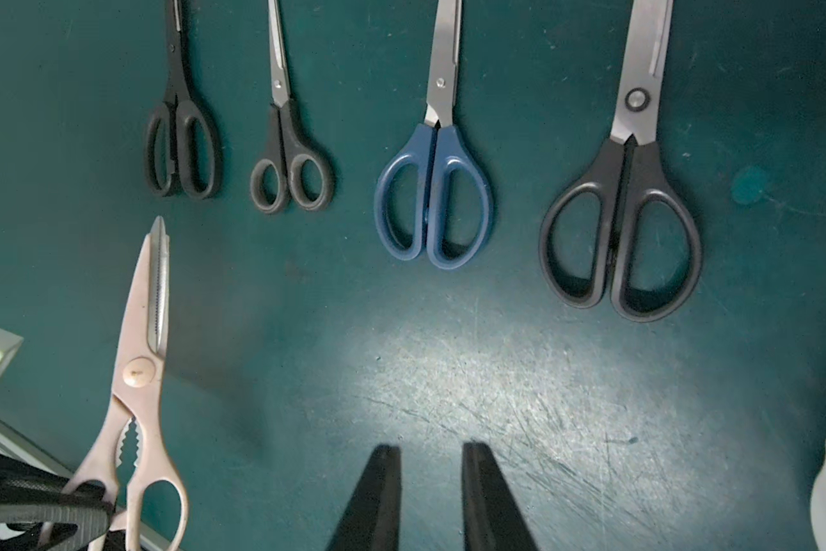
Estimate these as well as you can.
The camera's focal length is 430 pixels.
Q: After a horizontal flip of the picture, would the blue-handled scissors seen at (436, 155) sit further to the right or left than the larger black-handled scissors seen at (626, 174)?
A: right
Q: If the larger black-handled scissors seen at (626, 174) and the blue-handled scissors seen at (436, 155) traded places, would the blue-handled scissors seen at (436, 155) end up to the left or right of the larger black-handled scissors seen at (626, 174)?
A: right
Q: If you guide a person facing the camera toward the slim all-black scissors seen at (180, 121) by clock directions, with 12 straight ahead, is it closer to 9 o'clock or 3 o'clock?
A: 3 o'clock
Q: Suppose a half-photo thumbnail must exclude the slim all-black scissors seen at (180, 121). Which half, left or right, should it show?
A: right
